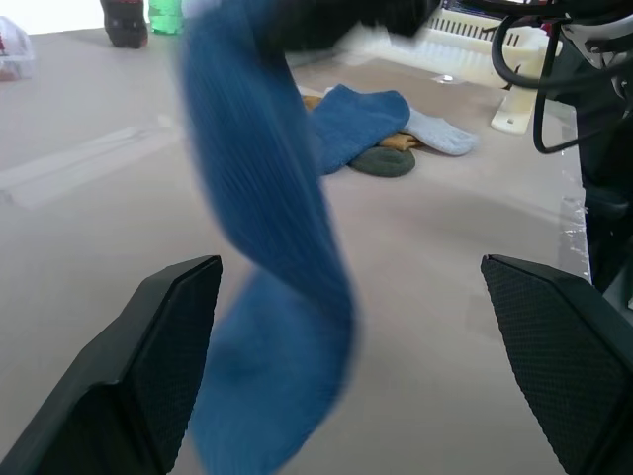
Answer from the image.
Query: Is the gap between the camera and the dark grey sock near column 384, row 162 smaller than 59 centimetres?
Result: yes
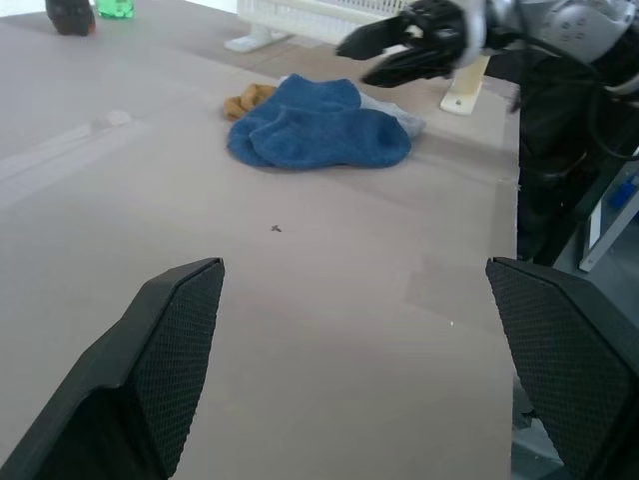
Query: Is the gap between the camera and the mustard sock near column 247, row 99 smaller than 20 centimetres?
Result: no
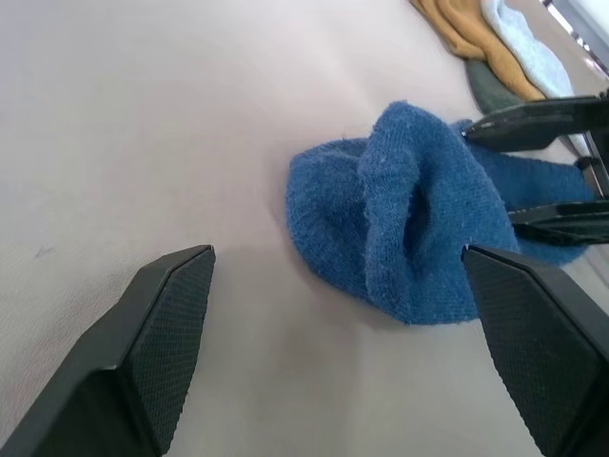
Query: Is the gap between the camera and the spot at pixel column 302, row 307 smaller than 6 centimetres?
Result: no
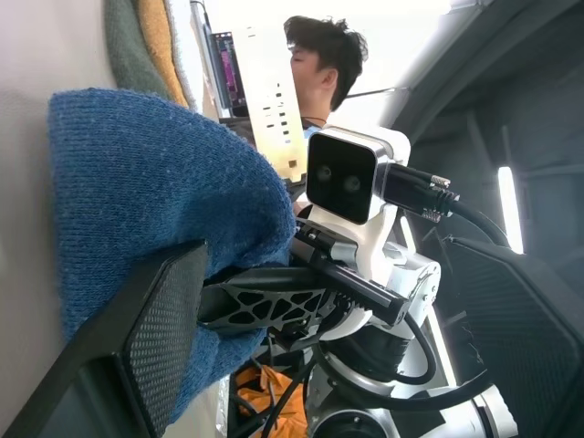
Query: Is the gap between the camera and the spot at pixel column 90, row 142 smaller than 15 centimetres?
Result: yes
